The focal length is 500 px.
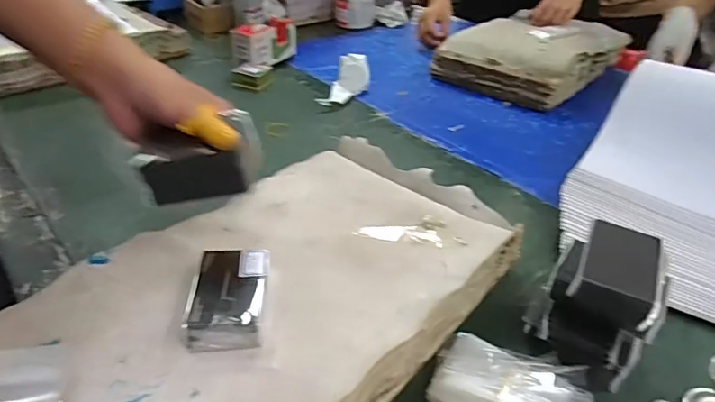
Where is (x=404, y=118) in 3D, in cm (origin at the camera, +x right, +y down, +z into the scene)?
(8.2, -14.3, 87.5)

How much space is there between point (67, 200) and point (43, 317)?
313 millimetres

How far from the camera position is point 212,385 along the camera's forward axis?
358 millimetres

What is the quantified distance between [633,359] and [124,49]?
1.713 ft

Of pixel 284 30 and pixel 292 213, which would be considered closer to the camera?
pixel 292 213

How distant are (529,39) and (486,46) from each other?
113mm

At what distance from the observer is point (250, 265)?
1.408 ft

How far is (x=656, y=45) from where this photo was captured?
91.9 cm

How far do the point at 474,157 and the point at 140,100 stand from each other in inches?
19.81

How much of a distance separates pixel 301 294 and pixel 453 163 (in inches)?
15.73

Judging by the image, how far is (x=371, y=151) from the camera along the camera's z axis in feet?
2.001

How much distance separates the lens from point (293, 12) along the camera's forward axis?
1267 millimetres

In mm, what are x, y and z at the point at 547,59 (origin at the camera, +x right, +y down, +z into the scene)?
(347, -259, 920)

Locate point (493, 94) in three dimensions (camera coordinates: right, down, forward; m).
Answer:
(0.255, -0.201, 0.950)

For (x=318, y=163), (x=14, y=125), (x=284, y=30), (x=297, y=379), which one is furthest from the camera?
(x=284, y=30)

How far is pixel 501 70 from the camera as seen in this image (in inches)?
37.00

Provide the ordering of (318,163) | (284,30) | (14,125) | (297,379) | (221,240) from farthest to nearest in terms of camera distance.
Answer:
(284,30) → (14,125) → (318,163) → (221,240) → (297,379)

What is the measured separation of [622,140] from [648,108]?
0.056m

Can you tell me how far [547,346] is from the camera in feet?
1.469

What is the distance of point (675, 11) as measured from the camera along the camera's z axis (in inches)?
35.66

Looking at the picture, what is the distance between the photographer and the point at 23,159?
28.71 inches

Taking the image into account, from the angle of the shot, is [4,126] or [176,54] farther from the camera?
[176,54]

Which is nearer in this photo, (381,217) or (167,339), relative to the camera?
(167,339)
